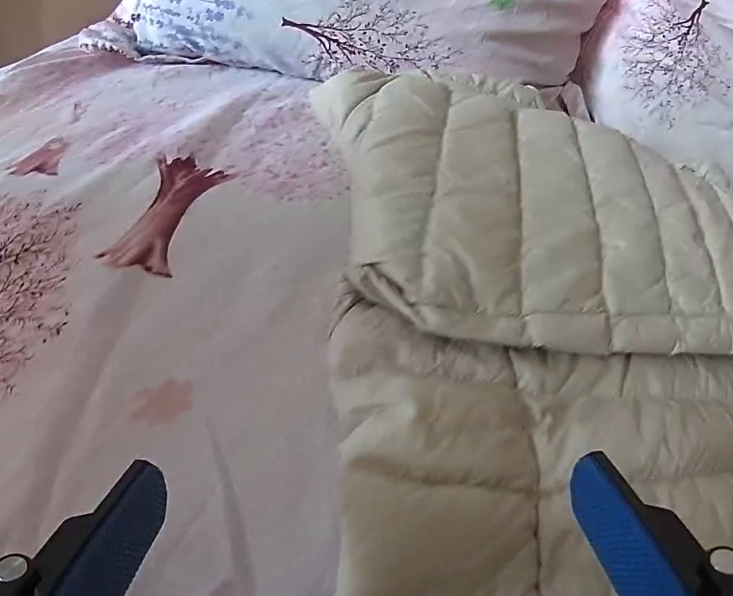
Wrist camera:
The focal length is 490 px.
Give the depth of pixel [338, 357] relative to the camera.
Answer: about 18.6 cm
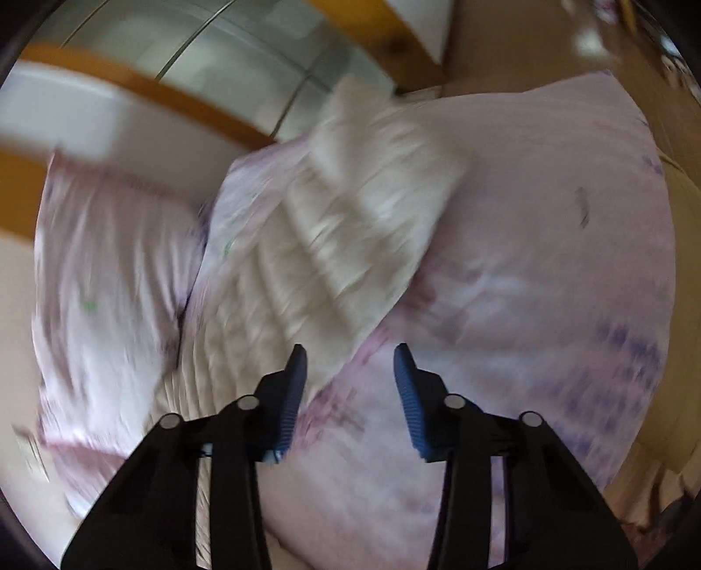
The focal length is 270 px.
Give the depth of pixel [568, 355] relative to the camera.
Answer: about 7.8 cm
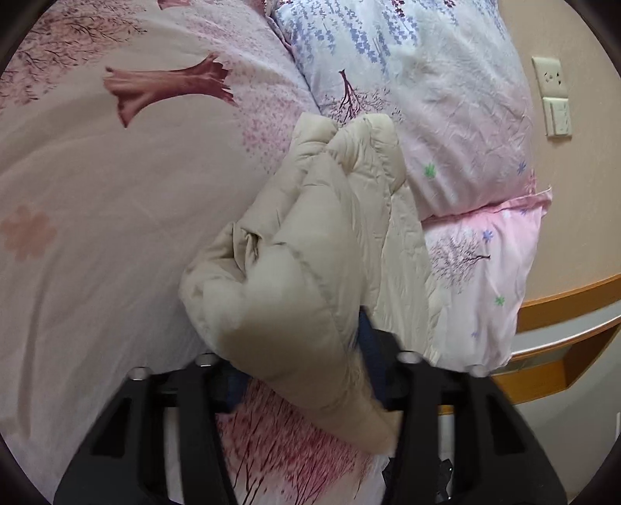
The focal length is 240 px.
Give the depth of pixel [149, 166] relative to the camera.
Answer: about 7.8 cm
